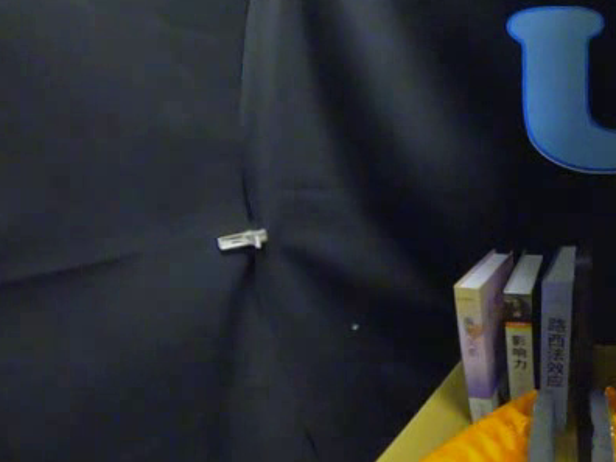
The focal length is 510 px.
- Work out how far the spot at (x=366, y=162) is from the spot at (x=285, y=167). (Unit: cm) Return JSON.
- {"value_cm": 16.0}
- Depth to the spot at (x=366, y=162), please. (Unit: cm) Return JSON.
- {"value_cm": 91.3}
- Check whether the spot at (x=322, y=61) lies at a greater depth than the spot at (x=395, y=430). Return JSON.
- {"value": false}
- What is the distance between the spot at (x=380, y=91) and the spot at (x=175, y=316), measured point to point in cm? Return JSON.
- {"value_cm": 57.4}
- So how far is the spot at (x=511, y=182) from the spot at (x=322, y=61) in cm? Return JSON.
- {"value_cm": 43.1}
- Tell me the distance between the camera and the spot at (x=175, y=316). (Unit: cm) Return JSON.
- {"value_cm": 83.9}
- Say whether the spot at (x=380, y=91) is located less than 70 cm from the camera that shot this. Return JSON.
- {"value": false}
